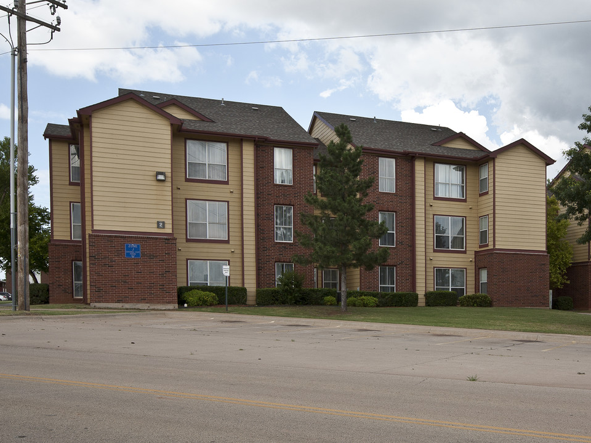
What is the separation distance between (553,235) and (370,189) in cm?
1378

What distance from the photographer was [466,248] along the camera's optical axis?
3675cm

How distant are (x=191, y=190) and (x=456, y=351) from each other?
761 inches

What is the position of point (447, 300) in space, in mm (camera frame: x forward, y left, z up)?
(35096, -8591, -4460)

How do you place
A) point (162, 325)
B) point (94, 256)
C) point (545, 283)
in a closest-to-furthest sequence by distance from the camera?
1. point (162, 325)
2. point (94, 256)
3. point (545, 283)

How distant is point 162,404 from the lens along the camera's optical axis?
304 inches

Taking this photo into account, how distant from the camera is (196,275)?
3135 cm

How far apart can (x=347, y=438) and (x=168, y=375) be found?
14.8ft

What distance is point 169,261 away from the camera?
93.7 feet

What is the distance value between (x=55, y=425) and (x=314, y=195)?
21546 millimetres

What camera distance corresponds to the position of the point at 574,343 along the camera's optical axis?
18.1 meters

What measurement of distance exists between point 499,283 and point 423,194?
6.51m

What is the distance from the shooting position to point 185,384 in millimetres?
9178

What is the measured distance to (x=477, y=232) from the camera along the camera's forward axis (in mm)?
36900

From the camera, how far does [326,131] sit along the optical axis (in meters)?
38.4

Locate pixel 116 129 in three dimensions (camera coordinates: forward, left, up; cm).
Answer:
(2854, 819, 421)

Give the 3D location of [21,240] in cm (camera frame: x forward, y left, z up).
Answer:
(2286, 1005, -69)

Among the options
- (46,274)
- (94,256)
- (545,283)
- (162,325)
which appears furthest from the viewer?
(46,274)

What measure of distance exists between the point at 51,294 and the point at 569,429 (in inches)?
1131

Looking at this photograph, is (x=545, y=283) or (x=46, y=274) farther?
(x=46, y=274)

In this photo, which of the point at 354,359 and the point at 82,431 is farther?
the point at 354,359

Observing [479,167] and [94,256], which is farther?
[479,167]

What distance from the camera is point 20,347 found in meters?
13.6
